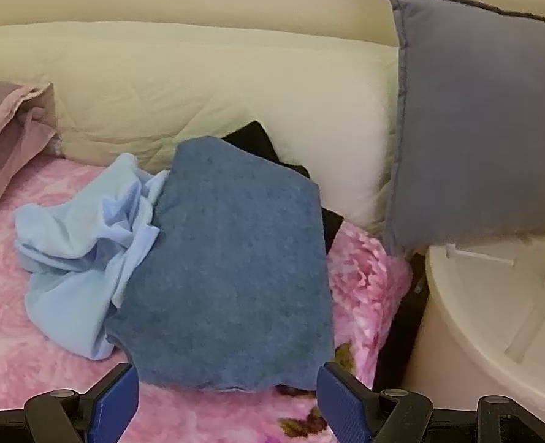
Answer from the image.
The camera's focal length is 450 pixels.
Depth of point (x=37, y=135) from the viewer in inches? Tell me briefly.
35 inches, roughly.
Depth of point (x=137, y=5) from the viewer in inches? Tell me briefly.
36 inches, roughly.
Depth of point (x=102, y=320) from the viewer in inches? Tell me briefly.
22 inches, roughly.
